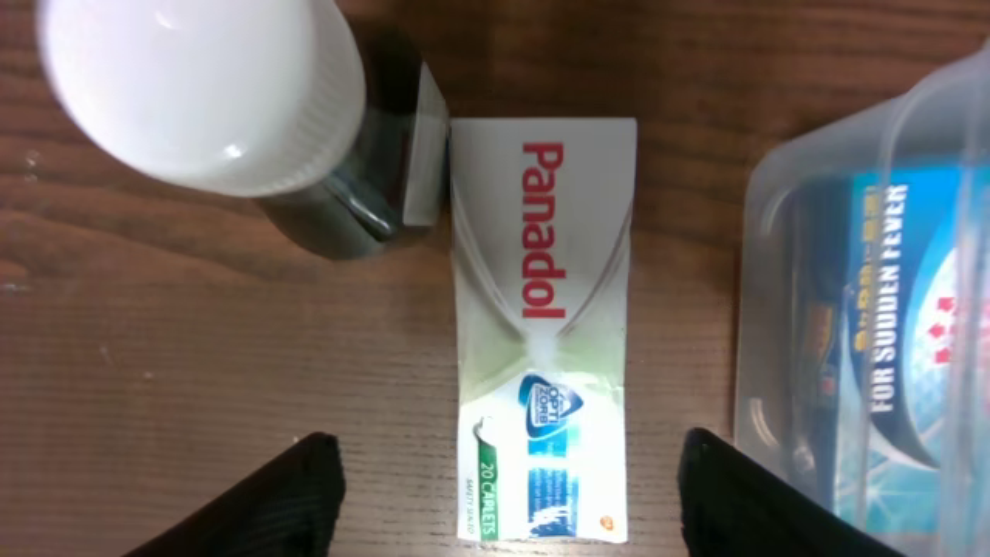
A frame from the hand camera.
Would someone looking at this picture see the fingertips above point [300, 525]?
yes
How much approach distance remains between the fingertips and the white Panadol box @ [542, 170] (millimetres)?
63 mm
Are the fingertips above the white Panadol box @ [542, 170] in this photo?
no
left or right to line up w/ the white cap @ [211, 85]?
left
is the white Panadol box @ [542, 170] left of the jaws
no
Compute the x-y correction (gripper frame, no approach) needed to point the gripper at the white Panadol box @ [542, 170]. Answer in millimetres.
right 12 mm; up 39 mm
